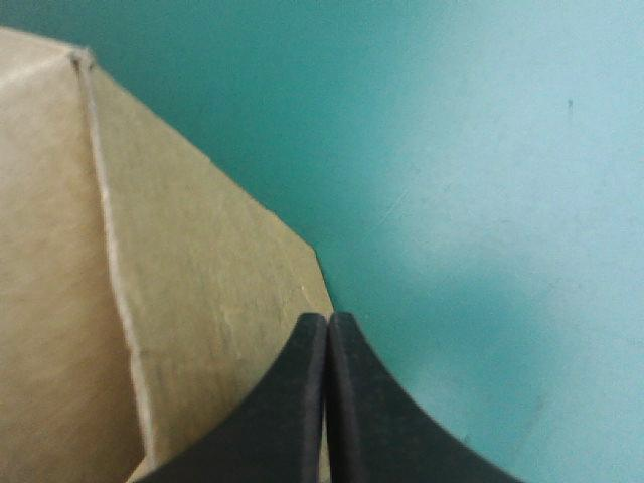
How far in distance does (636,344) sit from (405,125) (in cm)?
14.7

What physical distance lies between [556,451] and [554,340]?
0.162 ft

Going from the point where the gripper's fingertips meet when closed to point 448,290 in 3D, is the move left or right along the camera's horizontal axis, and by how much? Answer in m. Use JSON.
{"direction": "right", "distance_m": 0.062}

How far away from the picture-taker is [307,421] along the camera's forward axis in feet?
0.245

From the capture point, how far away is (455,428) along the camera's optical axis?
0.794ft

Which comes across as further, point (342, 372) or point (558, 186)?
point (558, 186)

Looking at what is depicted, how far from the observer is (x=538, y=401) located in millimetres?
231

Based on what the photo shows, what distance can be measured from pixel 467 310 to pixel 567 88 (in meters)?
0.117

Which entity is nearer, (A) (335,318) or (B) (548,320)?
(A) (335,318)

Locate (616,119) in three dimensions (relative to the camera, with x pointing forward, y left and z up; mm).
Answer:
(232, -136, 46)

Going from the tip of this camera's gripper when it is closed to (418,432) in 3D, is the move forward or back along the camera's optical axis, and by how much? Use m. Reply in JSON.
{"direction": "back", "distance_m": 0.050}

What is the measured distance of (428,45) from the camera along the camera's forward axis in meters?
0.263

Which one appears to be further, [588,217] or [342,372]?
[588,217]

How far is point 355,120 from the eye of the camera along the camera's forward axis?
272 mm

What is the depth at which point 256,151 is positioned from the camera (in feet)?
0.947

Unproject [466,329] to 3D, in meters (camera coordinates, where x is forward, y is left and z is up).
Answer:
(0.244, -0.071, -0.055)

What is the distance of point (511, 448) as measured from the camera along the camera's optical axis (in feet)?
0.765

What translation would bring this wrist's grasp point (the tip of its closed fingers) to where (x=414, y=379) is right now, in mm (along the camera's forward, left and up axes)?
(128, -45, -49)

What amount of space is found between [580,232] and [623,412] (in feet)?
0.263

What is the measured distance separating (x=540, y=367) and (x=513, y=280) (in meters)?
0.041

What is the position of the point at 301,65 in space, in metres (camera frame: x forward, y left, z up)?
(0.285, 0.011, 0.087)

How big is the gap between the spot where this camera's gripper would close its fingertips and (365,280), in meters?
0.142

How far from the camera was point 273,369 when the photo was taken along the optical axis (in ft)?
0.297

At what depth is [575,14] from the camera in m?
0.241

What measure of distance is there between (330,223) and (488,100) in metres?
0.103
